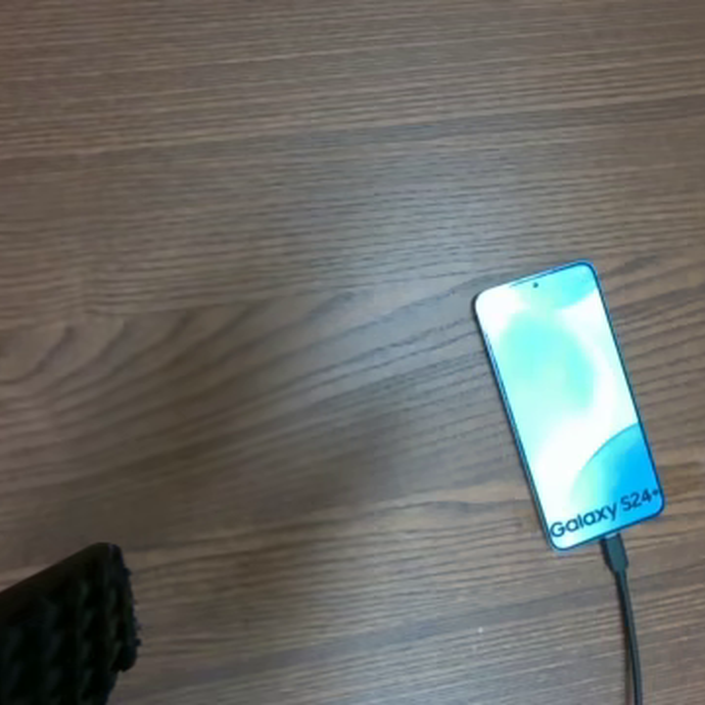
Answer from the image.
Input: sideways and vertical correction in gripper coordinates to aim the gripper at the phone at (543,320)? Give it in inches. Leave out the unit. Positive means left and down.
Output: [-2.4, 2.9]
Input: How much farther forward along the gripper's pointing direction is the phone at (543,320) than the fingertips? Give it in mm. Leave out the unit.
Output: 269
